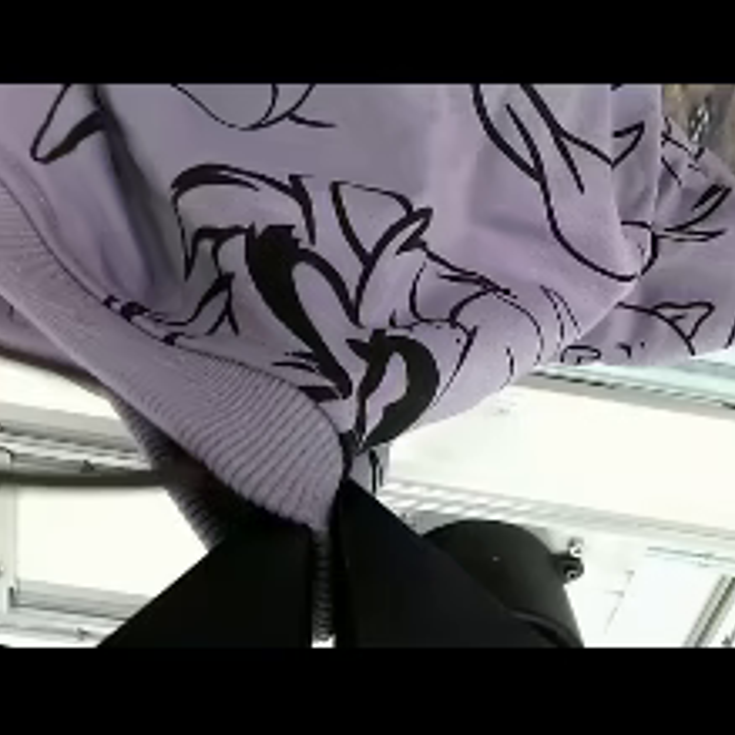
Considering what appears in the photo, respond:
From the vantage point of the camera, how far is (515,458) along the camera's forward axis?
17.50 inches

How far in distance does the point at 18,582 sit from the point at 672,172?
0.436m

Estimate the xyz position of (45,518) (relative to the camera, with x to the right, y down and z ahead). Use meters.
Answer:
(-0.196, 0.092, 0.454)

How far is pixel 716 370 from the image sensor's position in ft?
1.386

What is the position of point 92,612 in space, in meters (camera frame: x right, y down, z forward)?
(-0.181, 0.161, 0.489)

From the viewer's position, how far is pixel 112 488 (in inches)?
17.50

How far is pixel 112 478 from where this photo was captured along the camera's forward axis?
441 mm

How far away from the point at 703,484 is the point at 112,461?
13.46 inches

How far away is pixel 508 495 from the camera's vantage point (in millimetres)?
455

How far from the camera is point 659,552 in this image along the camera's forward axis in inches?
18.76

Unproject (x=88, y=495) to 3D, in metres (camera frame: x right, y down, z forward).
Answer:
(-0.166, 0.076, 0.447)

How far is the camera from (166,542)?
0.464 metres

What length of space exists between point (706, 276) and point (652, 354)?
4.1 centimetres

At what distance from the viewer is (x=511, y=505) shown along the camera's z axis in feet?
1.501

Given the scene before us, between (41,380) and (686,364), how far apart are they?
34.7cm

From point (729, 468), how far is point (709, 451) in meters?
0.018

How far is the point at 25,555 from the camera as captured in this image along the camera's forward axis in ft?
1.531
